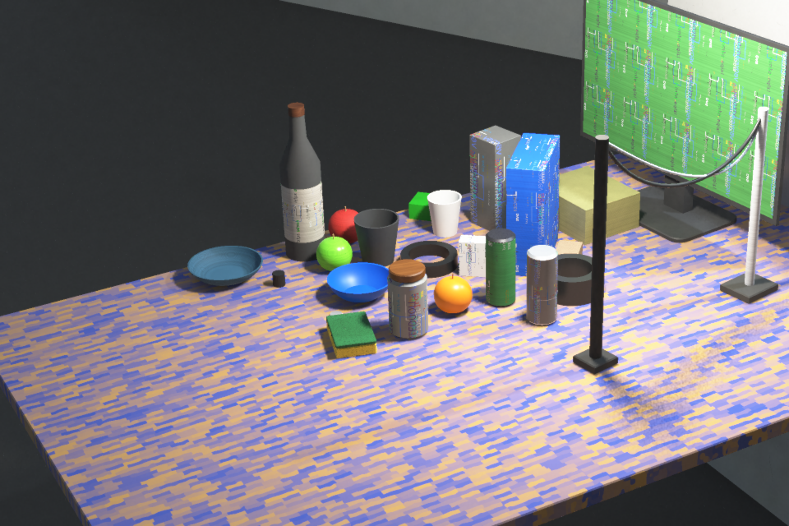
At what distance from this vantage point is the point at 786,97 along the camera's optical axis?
2.665 metres

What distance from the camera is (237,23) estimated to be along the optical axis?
6455 millimetres

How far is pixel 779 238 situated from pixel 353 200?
2122 mm

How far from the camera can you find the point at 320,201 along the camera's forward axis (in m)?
2.862

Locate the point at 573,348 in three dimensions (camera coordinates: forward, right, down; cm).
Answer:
(257.2, 30.1, 14.4)

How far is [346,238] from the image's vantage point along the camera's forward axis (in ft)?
9.590

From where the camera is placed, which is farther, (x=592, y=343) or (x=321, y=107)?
(x=321, y=107)

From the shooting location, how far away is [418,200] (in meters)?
3.038

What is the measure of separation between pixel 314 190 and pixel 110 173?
94.76 inches

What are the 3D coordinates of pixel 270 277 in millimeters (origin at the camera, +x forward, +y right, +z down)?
(2840, -230, 27)

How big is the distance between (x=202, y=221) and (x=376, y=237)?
6.572ft

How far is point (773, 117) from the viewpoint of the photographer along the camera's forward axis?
2705 mm

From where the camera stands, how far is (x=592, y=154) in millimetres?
5102

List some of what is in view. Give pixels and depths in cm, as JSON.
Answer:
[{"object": "box", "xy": [533, 194], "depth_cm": 272.8}, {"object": "jar", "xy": [408, 299], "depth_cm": 257.7}]

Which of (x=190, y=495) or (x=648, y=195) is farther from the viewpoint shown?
(x=648, y=195)

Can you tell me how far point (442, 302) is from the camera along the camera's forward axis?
2666 mm

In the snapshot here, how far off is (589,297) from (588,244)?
0.234 meters

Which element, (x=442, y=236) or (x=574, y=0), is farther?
(x=574, y=0)
